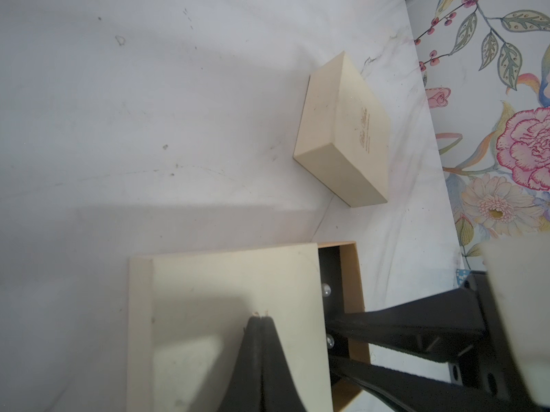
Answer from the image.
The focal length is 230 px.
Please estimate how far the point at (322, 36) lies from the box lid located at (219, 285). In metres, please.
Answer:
The 3D distance between the point at (322, 36) and the box lid located at (219, 285) comes to 0.268 metres.
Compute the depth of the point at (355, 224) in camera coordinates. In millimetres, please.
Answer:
The point at (355, 224) lies at roughly 242 millimetres from the camera.
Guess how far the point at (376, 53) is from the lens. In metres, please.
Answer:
The distance between the lens and the point at (376, 53) is 0.361 metres.
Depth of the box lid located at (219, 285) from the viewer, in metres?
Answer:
The distance between the lens and the box lid located at (219, 285) is 0.086 metres.
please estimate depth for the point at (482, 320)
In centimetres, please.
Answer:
Along the camera's viewing axis, the point at (482, 320) is 11.6 centimetres out.
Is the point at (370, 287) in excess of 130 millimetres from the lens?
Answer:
yep
